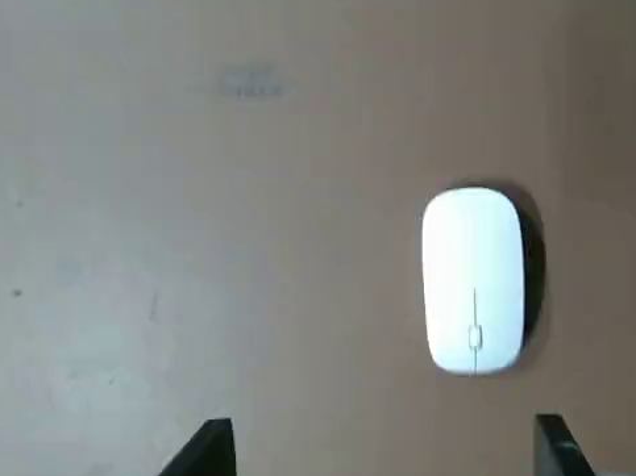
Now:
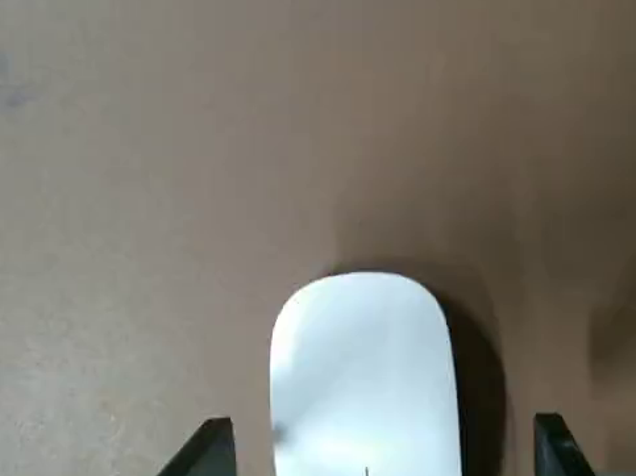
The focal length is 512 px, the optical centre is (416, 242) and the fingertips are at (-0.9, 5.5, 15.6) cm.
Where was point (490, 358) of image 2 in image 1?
[538, 241]
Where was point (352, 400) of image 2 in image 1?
[465, 256]
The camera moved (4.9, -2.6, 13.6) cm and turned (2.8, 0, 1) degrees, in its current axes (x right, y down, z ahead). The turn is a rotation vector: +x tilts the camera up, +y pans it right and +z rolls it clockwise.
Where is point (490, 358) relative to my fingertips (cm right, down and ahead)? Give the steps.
Same point in image 1: (538, 241)
Lens distortion: small
With the camera's turn undone = (538, 241) rotated by (-2.8, 0, -1) degrees = (538, 264)
Shift in y = 264 - 358 = -94 px
Pixels from centre = 264 - 242 = 22 px
Depth = (focal length * move down - pixels from centre * move ahead) / shift = (512 * (-2.6) - 22 * 13.6) / (-94) = (-1331.2 - 299.2) / (-94) = -1630.4 / (-94) = 17.3 cm
Right of the camera = (x - centre x) * depth / focal length = (490 - 416) * 17.3 / 512 = 2.5 cm
Down from the camera = (y - centre y) * depth / focal length = (358 - 242) * 17.3 / 512 = 3.9 cm
Offset = (right, down, depth) - fingertips = (2.5, 3.9, 17.3) - (-0.9, 5.5, 15.6) = (3.4, -1.6, 1.7) cm
Between the fingers? no
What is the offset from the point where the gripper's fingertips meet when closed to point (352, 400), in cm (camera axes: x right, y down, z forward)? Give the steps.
Same point in image 1: (465, 256)
Lens distortion: small
With the camera's turn undone = (465, 256) rotated by (-2.8, 0, -1) degrees = (466, 280)
Shift in y = 280 - 400 = -120 px
Pixels from centre = 280 - 242 = 38 px
Depth = (focal length * move down - pixels from centre * move ahead) / shift = (512 * (-2.6) - 38 * 13.6) / (-120) = (-1331.2 - 516.8) / (-120) = -1848 / (-120) = 15.4 cm
Right of the camera = (x - centre x) * depth / focal length = (352 - 416) * 15.4 / 512 = -1.9 cm
Down from the camera = (y - centre y) * depth / focal length = (400 - 242) * 15.4 / 512 = 4.8 cm
Offset = (right, down, depth) - fingertips = (-1.9, 4.8, 15.4) - (-0.9, 5.5, 15.6) = (-1.0, -0.7, -0.2) cm
Between the fingers? yes
